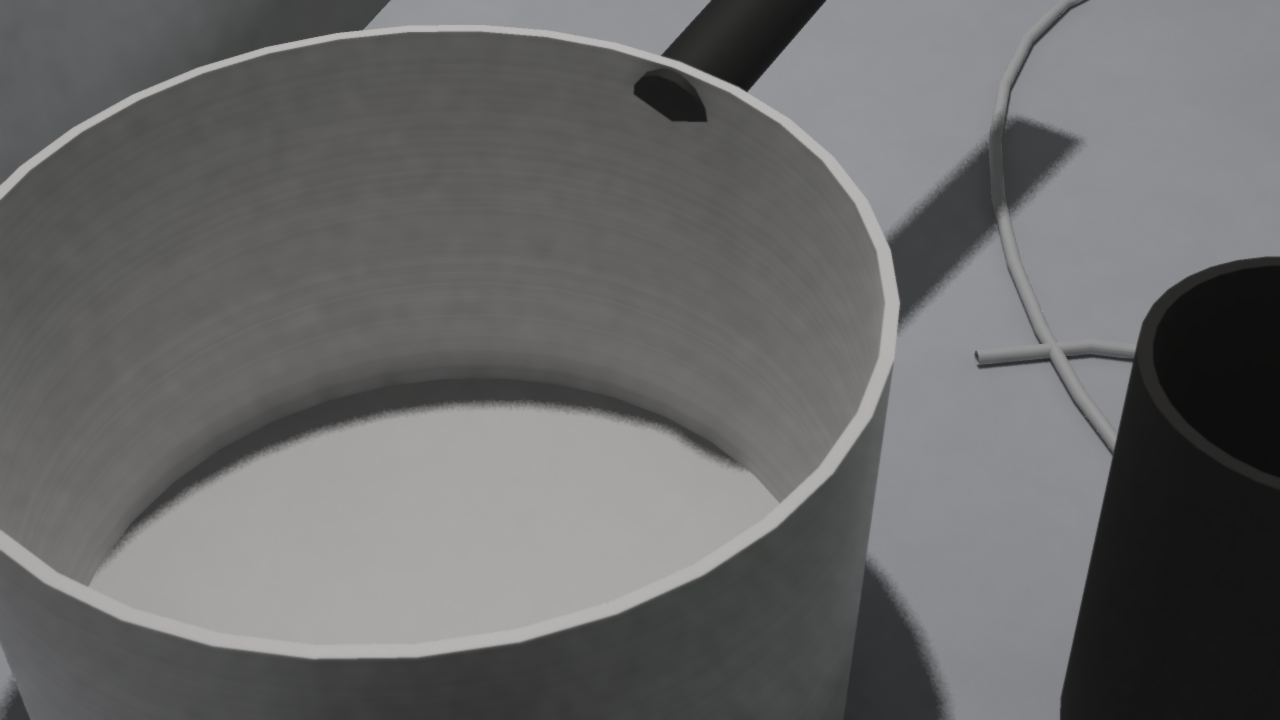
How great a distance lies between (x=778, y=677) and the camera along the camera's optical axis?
379 mm

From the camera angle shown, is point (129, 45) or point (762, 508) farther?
point (129, 45)

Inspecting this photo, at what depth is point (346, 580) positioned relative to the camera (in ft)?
1.587

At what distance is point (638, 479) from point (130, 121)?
0.159 m

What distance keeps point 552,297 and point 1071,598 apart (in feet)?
0.514

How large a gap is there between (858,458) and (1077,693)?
10.6cm

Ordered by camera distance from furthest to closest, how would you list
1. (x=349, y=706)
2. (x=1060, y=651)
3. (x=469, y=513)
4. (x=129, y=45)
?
(x=129, y=45), (x=469, y=513), (x=1060, y=651), (x=349, y=706)

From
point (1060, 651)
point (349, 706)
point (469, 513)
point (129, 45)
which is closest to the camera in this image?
point (349, 706)

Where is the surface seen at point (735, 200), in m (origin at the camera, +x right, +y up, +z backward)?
(0.023, 0.038, -0.464)

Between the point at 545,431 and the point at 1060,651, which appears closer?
the point at 1060,651

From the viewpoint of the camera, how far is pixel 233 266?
0.491m

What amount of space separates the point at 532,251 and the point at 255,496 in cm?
9.7

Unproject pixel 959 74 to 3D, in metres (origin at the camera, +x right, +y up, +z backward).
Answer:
(0.110, 0.098, -0.661)

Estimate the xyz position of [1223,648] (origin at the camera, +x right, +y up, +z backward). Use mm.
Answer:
(116, -58, -384)

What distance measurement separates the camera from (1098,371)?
1.792ft

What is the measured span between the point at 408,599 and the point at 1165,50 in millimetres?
351

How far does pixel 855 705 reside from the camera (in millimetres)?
458

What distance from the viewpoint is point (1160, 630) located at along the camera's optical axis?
15.49 inches

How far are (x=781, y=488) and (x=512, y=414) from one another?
0.080 m

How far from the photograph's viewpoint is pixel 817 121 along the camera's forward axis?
64.1 cm

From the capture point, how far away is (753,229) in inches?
18.26

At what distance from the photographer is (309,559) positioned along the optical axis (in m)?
0.489

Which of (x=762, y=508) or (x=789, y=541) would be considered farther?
(x=762, y=508)
